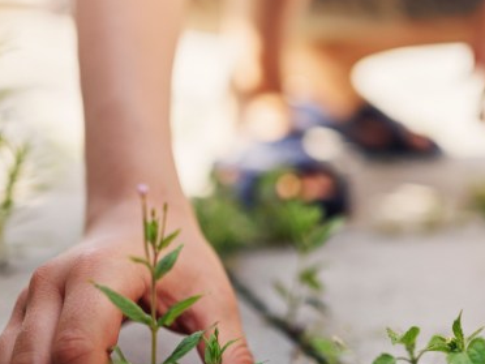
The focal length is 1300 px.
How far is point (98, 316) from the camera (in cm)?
49.0
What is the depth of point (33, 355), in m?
0.483
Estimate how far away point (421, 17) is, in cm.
118.1
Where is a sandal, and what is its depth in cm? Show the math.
Location: (370, 132)
Endpoints: (295, 108), (440, 153)
Size in pixels = sqrt((440 - 295)**2 + (153 - 108)**2) = 152 px
Physical size ~ 13.4 cm
Depth = focal length * physical size / size in pixels = 1300 * 13.4 / 152 = 114.6 cm
